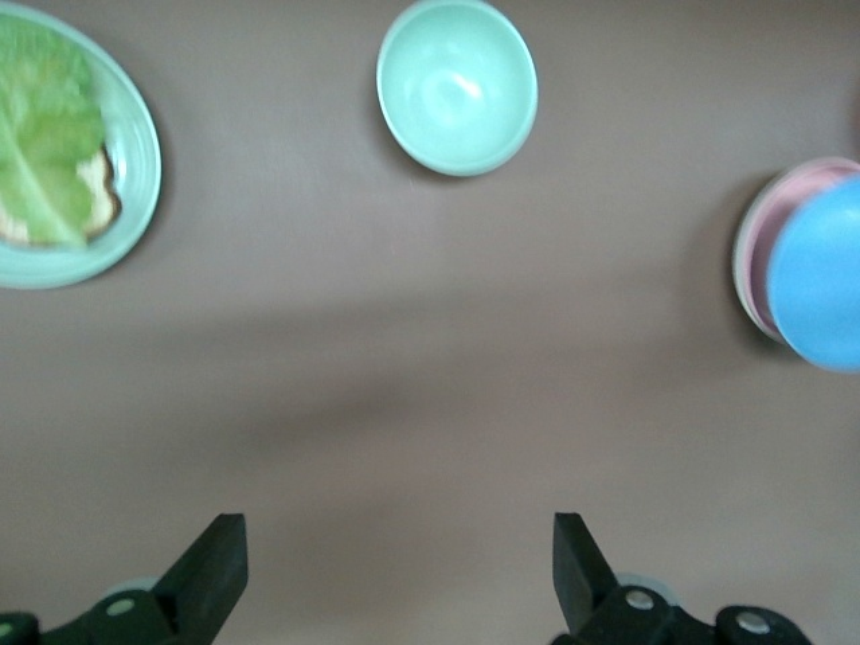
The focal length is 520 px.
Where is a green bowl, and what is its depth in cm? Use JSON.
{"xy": [457, 83], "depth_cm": 45.6}
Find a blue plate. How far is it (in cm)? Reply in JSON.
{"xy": [823, 277], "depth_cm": 49.3}
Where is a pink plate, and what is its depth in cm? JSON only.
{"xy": [766, 242], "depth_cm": 54.1}
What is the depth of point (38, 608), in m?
0.470
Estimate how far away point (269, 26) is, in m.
0.426
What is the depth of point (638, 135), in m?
0.518
